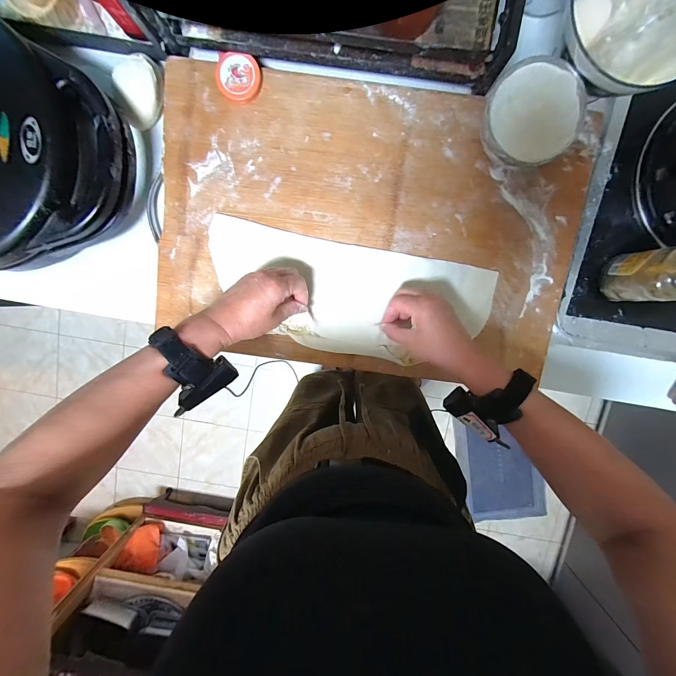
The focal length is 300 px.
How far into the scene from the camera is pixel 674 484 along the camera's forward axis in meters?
0.947

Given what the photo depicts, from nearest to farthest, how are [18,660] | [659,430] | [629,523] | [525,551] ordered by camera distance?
[18,660] < [629,523] < [659,430] < [525,551]

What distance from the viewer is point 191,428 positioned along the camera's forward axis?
137.0 centimetres

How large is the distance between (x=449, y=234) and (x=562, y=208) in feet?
0.517

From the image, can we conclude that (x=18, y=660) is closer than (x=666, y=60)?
Yes

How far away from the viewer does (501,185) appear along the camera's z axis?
0.415 m

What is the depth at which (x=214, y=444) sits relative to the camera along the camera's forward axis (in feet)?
4.504

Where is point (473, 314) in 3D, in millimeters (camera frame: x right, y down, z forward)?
(199, -35, 436)

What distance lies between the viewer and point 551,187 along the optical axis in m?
0.415

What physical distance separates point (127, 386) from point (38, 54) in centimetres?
42.6

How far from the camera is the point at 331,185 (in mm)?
421

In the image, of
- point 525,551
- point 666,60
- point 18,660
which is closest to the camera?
point 18,660

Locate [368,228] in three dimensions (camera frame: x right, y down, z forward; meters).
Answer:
(0.043, -0.157, 0.426)

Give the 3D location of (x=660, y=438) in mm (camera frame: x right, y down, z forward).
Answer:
(1065, 331, 982)

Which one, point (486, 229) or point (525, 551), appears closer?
point (486, 229)

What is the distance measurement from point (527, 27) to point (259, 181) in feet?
1.378

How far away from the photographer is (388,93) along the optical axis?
0.402 meters

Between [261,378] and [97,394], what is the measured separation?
3.686ft

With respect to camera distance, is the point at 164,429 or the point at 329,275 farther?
the point at 164,429

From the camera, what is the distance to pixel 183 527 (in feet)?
4.079

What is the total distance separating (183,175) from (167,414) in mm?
1290

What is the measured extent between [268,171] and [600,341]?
55.5 centimetres

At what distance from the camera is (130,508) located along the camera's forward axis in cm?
131.0
